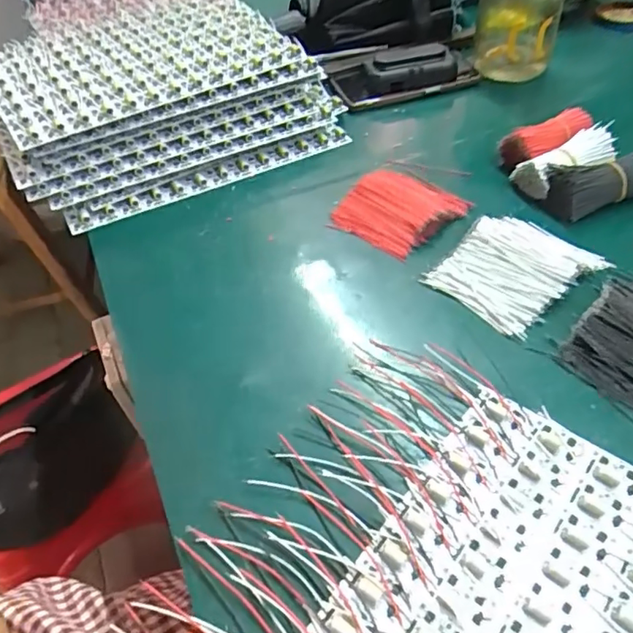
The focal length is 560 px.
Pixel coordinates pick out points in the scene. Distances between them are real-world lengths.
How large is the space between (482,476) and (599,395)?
10.2 cm

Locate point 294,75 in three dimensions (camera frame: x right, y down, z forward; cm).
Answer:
(-2.3, -24.3, 56.4)

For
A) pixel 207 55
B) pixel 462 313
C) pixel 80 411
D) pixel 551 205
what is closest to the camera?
pixel 462 313

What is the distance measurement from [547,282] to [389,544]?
0.740 ft

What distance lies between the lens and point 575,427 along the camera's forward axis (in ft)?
1.14

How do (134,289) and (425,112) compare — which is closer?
(134,289)

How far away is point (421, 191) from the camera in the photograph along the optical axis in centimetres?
48.9

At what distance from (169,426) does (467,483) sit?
7.42 inches

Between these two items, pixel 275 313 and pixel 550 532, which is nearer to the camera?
pixel 550 532

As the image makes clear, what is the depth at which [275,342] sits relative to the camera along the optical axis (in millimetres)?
407

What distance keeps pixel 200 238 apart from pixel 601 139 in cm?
36.5

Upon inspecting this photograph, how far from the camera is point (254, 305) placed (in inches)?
17.07

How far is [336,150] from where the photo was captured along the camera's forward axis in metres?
0.58

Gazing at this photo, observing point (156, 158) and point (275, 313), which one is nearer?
point (275, 313)

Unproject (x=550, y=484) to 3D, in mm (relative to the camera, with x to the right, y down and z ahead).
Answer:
(134, 97, 320)

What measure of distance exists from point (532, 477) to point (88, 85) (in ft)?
1.74

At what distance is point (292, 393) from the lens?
373mm

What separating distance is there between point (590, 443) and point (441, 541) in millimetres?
112

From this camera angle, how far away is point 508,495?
0.32 m

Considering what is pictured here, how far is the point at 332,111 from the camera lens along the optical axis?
592 mm

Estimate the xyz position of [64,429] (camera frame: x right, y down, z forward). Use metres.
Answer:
(-0.337, 0.151, 0.748)

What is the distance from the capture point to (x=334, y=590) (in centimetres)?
28.8

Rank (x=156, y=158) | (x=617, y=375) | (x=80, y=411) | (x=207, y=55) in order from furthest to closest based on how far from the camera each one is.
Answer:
(x=80, y=411), (x=207, y=55), (x=156, y=158), (x=617, y=375)
